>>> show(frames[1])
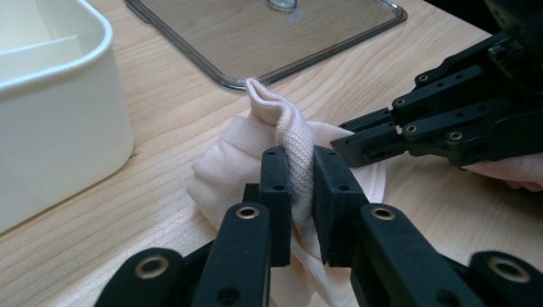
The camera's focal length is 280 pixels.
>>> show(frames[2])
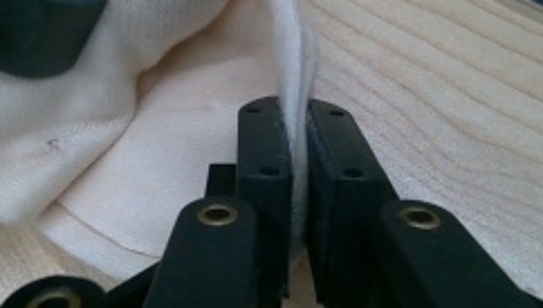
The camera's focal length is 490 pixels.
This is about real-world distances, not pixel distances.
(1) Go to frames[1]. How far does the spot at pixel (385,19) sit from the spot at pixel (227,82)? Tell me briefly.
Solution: I'd say 0.251 m.
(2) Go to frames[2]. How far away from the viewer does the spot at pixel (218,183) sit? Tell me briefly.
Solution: Close to 0.084 m.
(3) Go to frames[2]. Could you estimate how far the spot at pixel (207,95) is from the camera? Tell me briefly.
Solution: It's roughly 0.110 m from the lens.
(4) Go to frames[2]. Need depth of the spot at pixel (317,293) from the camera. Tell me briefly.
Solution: It's about 0.081 m away.
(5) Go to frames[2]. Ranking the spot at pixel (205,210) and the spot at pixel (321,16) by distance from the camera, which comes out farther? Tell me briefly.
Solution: The spot at pixel (321,16) is the more distant one.
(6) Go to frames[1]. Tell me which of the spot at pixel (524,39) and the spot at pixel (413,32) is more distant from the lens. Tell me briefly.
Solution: That would be the spot at pixel (413,32).
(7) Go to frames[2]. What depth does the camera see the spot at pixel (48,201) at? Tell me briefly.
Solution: About 0.096 m.
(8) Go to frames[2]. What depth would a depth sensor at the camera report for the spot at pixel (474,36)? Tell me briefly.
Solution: It's 0.130 m away.
